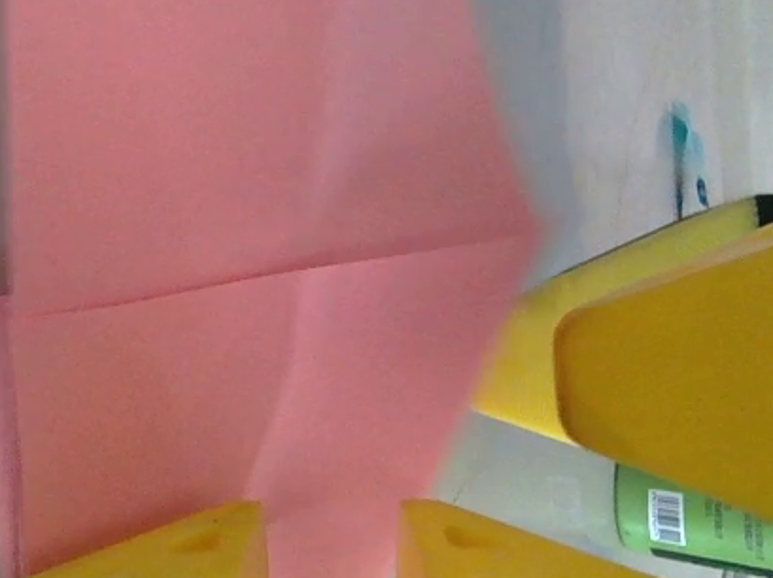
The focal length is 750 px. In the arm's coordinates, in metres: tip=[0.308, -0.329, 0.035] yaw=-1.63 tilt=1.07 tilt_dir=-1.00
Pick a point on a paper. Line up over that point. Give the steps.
Paper: pixel (271, 225)
Where the gripper would land: (219, 518)
Offset right in the image ≈ 0.009 m
Offset up in the image ≈ 0.043 m
Image right, in the arm's axes = (cos(yaw), sin(yaw)) = (cos(-1.63), sin(-1.63)) = (-0.059, -0.998)
Image up, in the arm's axes = (-sin(yaw), cos(yaw)) = (0.998, -0.059)
Move = offset right · image right + offset up · image up = 0.009 · (-0.059, -0.998) + 0.043 · (0.998, -0.059) = (0.042, -0.012) m
New position = tip + move = (0.308, -0.329) + (0.042, -0.012) = (0.350, -0.341) m
Length of the move = √(0.042² + (-0.012)²) = 0.044 m
Lined up already (within 0.02 m)? 0.044 ≥ 0.02, so no
